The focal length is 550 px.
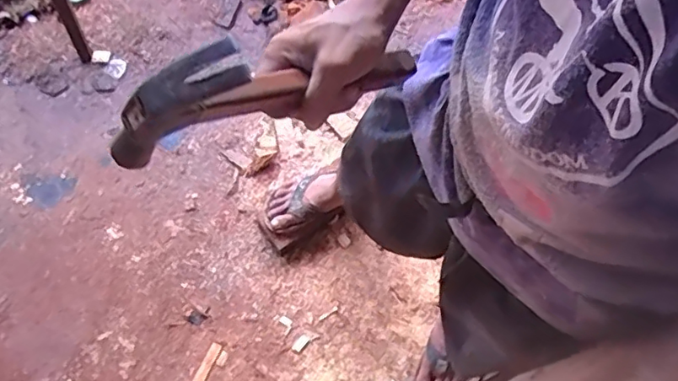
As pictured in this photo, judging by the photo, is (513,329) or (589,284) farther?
(513,329)

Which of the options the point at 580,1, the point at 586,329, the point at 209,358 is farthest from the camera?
the point at 209,358

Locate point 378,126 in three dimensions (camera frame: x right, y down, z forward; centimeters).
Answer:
(4.8, -7.9, 67.4)

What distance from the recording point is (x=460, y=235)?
20.75 inches

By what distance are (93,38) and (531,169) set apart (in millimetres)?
1558

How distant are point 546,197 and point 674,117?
12.4cm

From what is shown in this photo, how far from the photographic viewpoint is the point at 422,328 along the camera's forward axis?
1277mm

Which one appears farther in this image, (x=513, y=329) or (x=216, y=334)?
(x=216, y=334)

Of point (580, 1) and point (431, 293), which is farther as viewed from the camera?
point (431, 293)

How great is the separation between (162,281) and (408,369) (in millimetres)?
624

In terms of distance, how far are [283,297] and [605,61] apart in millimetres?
1123

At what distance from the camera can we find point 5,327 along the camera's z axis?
126.6 centimetres

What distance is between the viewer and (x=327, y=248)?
1358 mm

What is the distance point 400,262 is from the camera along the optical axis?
52.28 inches

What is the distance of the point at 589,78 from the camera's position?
272mm

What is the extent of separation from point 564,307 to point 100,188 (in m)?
1.235

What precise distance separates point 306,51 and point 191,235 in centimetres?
102.7

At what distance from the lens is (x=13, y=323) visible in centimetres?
126.7

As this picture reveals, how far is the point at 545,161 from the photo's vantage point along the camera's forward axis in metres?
0.336

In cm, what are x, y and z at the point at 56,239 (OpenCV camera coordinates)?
(-69.9, 12.3, 132.6)

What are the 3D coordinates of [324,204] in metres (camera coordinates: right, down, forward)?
(-0.035, 0.033, 1.270)

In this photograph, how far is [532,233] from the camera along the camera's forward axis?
16.71 inches

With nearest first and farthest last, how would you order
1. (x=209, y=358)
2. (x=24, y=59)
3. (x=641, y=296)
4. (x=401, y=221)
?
(x=641, y=296) < (x=401, y=221) < (x=209, y=358) < (x=24, y=59)
